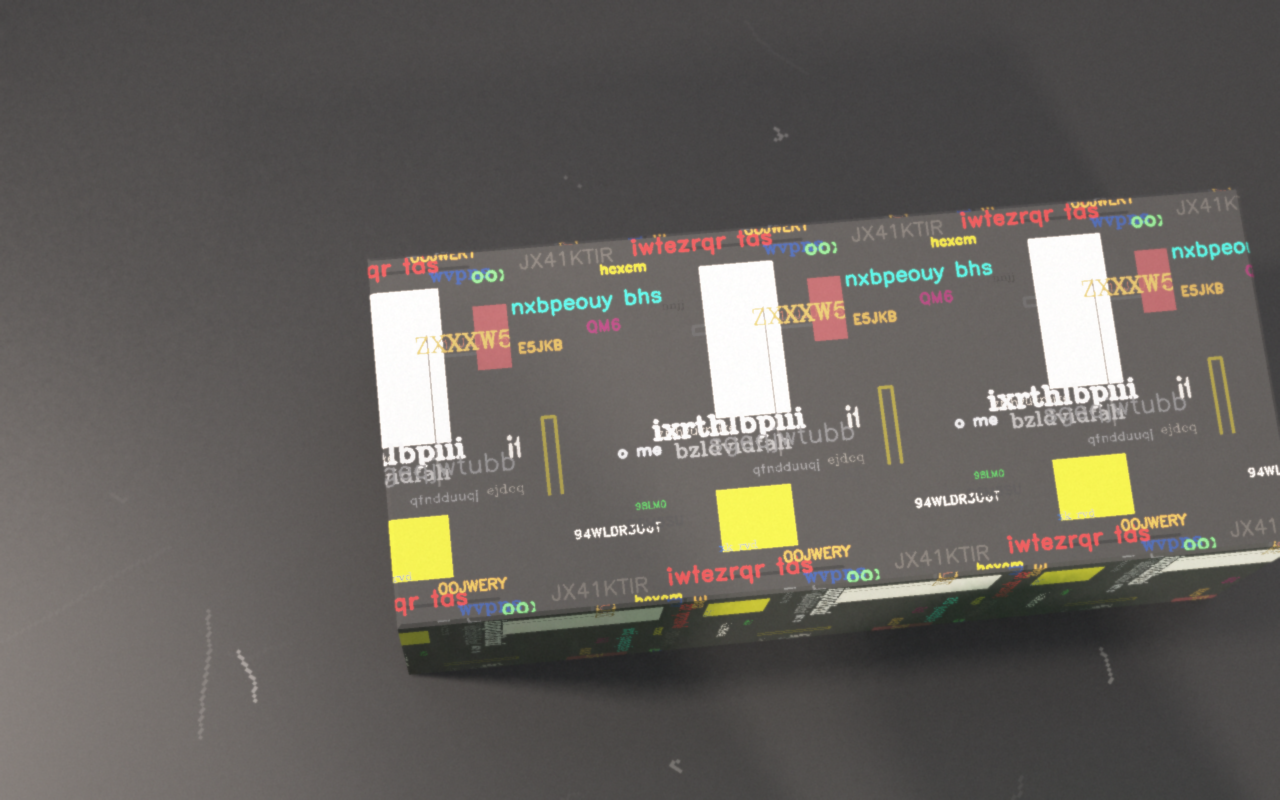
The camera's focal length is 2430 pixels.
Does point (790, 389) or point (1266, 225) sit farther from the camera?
point (1266, 225)
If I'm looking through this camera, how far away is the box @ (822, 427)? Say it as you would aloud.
four hundred ninety-six millimetres
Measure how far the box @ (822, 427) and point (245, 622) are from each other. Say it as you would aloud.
one hundred forty-two millimetres
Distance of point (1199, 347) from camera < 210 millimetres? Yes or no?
no
